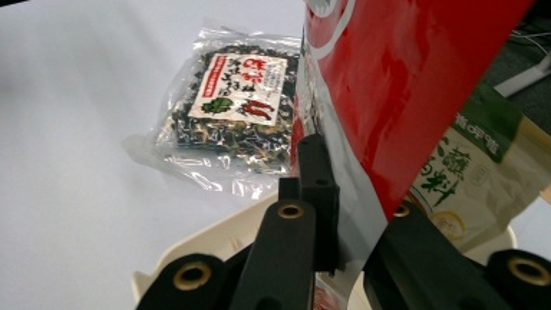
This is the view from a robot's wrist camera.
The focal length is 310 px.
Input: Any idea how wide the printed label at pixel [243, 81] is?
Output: About 9.8 centimetres
